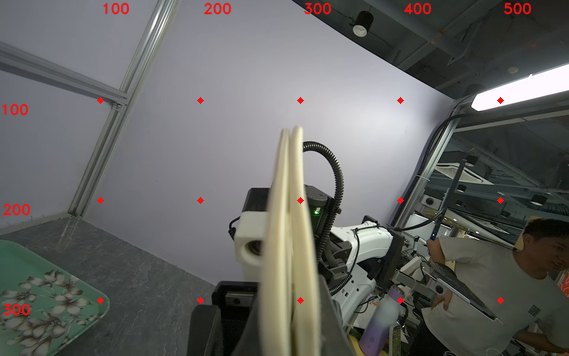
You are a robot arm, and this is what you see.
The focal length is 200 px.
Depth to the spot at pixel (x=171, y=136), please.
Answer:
Maybe 690mm.
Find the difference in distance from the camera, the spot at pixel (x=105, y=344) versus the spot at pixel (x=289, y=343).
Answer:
Depth difference is 325mm.
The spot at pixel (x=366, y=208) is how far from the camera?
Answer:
Looks like 750mm.
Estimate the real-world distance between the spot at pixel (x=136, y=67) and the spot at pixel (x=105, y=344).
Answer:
Somewhere around 705mm.
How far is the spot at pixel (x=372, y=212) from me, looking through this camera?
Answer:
Roughly 754mm from the viewpoint.
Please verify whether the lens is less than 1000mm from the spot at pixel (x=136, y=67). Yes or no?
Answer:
Yes.
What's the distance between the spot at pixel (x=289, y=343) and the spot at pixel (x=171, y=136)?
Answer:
Roughly 769mm in a straight line.
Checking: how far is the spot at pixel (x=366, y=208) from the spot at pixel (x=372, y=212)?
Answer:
They're about 30mm apart.
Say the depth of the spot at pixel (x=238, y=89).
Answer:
That's 689mm.
